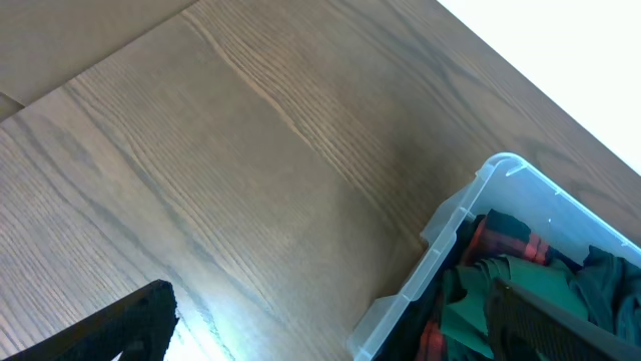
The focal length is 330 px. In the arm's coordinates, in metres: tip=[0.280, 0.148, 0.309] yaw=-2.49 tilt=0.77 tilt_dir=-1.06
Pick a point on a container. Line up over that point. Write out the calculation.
Container: at (511, 189)
Where the gripper would land: (283, 286)
Offset right in the image ≈ 0.244 m
Offset up in the image ≈ 0.107 m
Image right, in the arm's axes = (cos(yaw), sin(yaw)) = (cos(-2.49), sin(-2.49)) = (-0.795, -0.606)
Image up, in the arm's axes = (-sin(yaw), cos(yaw)) = (0.606, -0.795)
Move = offset right × image right + offset up × image up = 0.244 × (-0.795, -0.606) + 0.107 × (0.606, -0.795) = (-0.129, -0.233) m
Goal = tip + move = (0.280, 0.148) + (-0.129, -0.233) = (0.151, -0.085) m
Length of the move = √((-0.129)² + (-0.233)²) = 0.266 m
Lined up already (within 0.02 m)? 0.266 ≥ 0.02, so no
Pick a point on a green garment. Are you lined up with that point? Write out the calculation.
Green garment: at (544, 280)
Where the gripper would land: (283, 286)
Offset right in the image ≈ 0.248 m
Offset up in the image ≈ 0.009 m
Image right, in the arm's axes = (cos(yaw), sin(yaw)) = (cos(-2.49), sin(-2.49)) = (-0.795, -0.606)
Image up, in the arm's axes = (-sin(yaw), cos(yaw)) = (0.606, -0.795)
Move = offset right × image right + offset up × image up = 0.248 × (-0.795, -0.606) + 0.009 × (0.606, -0.795) = (-0.192, -0.157) m
Goal = tip + move = (0.280, 0.148) + (-0.192, -0.157) = (0.088, -0.009) m
Length of the move = √((-0.192)² + (-0.157)²) = 0.248 m
Lined up (within 0.02 m)? 0.248 ≥ 0.02, so no
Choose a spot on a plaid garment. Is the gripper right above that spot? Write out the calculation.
Plaid garment: at (504, 237)
Where the gripper would land: (283, 286)
Offset right in the image ≈ 0.237 m
Offset up in the image ≈ 0.055 m
Image right, in the arm's axes = (cos(yaw), sin(yaw)) = (cos(-2.49), sin(-2.49)) = (-0.795, -0.606)
Image up, in the arm's axes = (-sin(yaw), cos(yaw)) = (0.606, -0.795)
Move = offset right × image right + offset up × image up = 0.237 × (-0.795, -0.606) + 0.055 × (0.606, -0.795) = (-0.155, -0.187) m
Goal = tip + move = (0.280, 0.148) + (-0.155, -0.187) = (0.125, -0.039) m
Length of the move = √((-0.155)² + (-0.187)²) = 0.243 m
Lined up (within 0.02 m)? 0.243 ≥ 0.02, so no
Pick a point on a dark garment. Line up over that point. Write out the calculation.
Dark garment: at (606, 285)
Where the gripper would land: (283, 286)
Offset right in the image ≈ 0.300 m
Offset up in the image ≈ 0.005 m
Image right, in the arm's axes = (cos(yaw), sin(yaw)) = (cos(-2.49), sin(-2.49)) = (-0.795, -0.606)
Image up, in the arm's axes = (-sin(yaw), cos(yaw)) = (0.606, -0.795)
Move = offset right × image right + offset up × image up = 0.300 × (-0.795, -0.606) + 0.005 × (0.606, -0.795) = (-0.235, -0.186) m
Goal = tip + move = (0.280, 0.148) + (-0.235, -0.186) = (0.045, -0.038) m
Length of the move = √((-0.235)² + (-0.186)²) = 0.300 m
Lined up already (within 0.02 m)? 0.300 ≥ 0.02, so no
